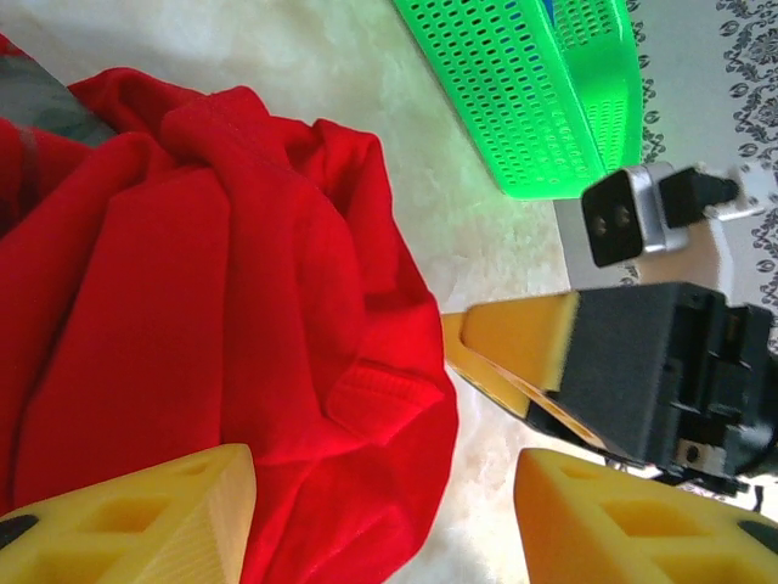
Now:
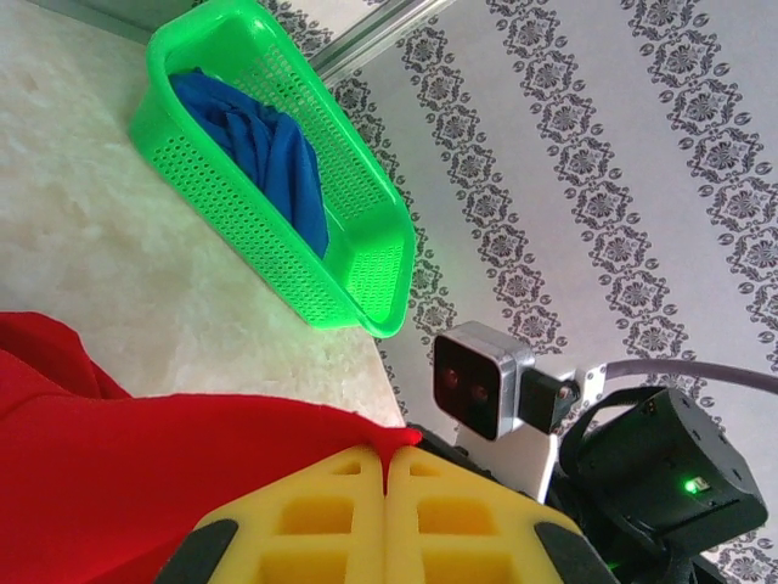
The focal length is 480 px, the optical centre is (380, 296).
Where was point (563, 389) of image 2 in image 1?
moved
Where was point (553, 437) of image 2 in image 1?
moved
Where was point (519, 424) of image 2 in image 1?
moved
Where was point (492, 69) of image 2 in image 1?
out of view
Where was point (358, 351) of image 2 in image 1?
[542, 235]
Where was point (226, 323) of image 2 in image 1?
[418, 168]
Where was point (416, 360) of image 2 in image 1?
hidden
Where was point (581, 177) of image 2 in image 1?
out of view
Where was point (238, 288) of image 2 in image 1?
[432, 123]
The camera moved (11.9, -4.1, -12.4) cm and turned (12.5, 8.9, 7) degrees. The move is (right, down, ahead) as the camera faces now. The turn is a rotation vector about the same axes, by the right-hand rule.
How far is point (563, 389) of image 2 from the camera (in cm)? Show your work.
Same point in image 1: it moved, so can't triangulate
Depth: about 19.6 cm
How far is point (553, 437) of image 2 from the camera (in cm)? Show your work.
Same point in image 1: it moved, so can't triangulate
Depth: about 20.7 cm
